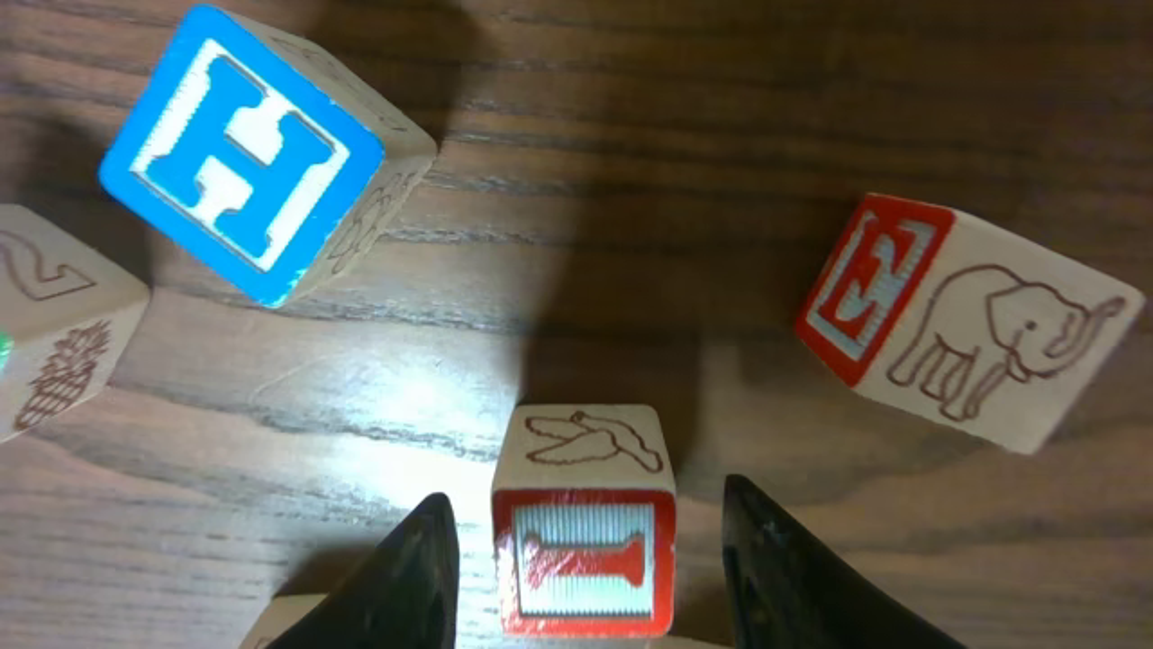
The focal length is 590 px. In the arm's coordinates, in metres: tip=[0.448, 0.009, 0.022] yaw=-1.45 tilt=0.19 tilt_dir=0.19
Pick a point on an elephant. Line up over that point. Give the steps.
Elephant: pixel (955, 325)
Spot straight below the gripper: (569, 536)
Gap right in the image ≈ 0.054 m
Gap up in the image ≈ 0.037 m
Image right, in the arm's axes = (cos(yaw), sin(yaw)) = (cos(-1.45), sin(-1.45)) = (0.121, -0.993)
Image up, in the arm's axes = (-sin(yaw), cos(yaw)) = (0.993, 0.121)
Move = gap right * image right + gap up * image up = 0.054 * (0.121, -0.993) + 0.037 * (0.993, 0.121) = (0.043, -0.049) m
Goal = tip + move = (0.448, 0.009) + (0.043, -0.049) = (0.491, -0.040) m
Distance to move = sqrt(0.043^2 + (-0.049)^2) = 0.065 m
Lined up to begin with (within 0.02 m)? 0.065 >= 0.02, so no
